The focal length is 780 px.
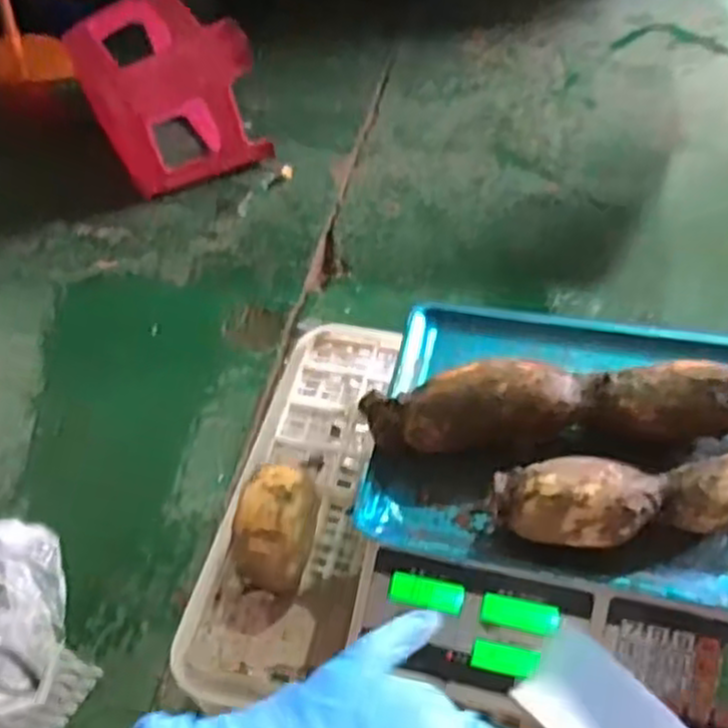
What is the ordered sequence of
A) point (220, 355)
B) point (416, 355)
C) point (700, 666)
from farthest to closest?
point (220, 355) → point (416, 355) → point (700, 666)

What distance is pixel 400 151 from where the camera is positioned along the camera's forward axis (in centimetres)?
159.8

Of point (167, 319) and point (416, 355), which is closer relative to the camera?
point (416, 355)

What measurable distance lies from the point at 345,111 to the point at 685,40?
32.39 inches

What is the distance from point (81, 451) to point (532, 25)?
1431mm

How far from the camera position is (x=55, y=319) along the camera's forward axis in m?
1.350

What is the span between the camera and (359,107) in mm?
1718

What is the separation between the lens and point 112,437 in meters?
1.191

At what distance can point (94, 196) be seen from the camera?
5.923 ft

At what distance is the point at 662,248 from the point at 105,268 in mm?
989

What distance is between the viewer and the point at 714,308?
1.291m

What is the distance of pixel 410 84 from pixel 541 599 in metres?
1.424

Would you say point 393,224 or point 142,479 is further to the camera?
point 393,224

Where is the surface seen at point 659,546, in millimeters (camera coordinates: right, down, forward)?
(217, 134, 569)

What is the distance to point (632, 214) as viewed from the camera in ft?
4.798

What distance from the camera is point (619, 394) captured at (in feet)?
1.938

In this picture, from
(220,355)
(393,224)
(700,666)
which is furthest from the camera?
(393,224)

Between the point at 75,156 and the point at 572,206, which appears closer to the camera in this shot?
the point at 572,206

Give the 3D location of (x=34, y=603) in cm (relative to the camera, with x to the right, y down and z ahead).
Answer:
(-41.4, 30.1, 95.3)

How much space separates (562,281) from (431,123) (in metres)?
0.511

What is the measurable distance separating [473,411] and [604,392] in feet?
0.332

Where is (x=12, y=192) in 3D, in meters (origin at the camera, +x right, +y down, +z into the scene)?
(-0.825, -0.400, 1.849)

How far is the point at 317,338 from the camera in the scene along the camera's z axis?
842 mm
